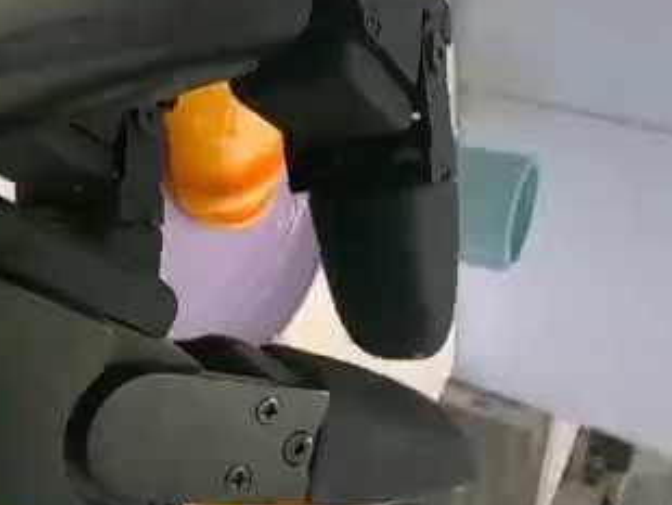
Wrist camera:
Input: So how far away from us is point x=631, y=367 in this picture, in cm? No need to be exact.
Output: Close to 82 centimeters.
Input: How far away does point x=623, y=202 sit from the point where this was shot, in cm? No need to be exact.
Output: Roughly 70 centimeters from the viewpoint.
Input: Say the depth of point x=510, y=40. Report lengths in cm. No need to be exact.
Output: Close to 65 centimeters.
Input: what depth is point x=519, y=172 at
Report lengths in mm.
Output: I'd estimate 577 millimeters.
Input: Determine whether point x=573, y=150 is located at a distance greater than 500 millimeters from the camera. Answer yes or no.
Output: yes
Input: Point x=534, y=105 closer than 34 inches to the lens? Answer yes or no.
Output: yes
